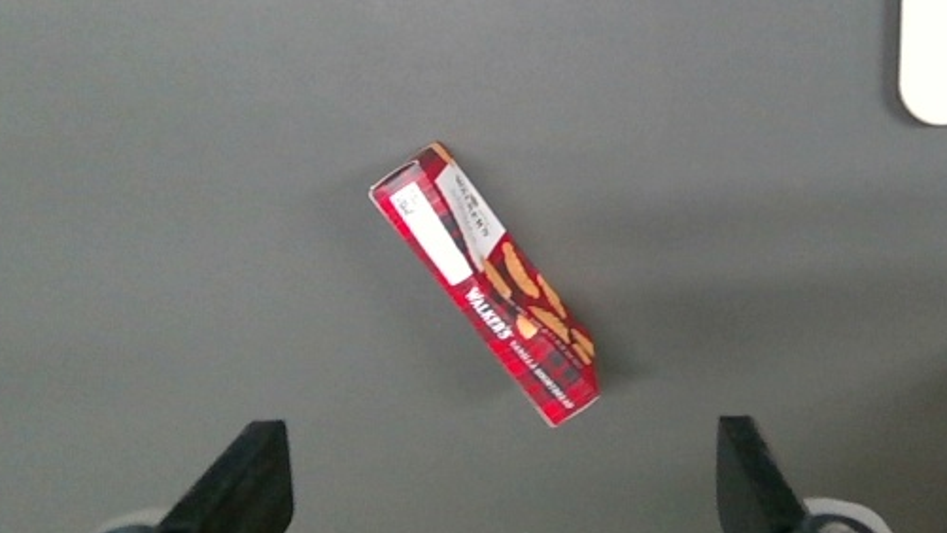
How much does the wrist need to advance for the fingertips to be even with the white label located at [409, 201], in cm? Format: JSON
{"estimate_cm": 32.6}
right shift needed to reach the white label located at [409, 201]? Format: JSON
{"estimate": false}
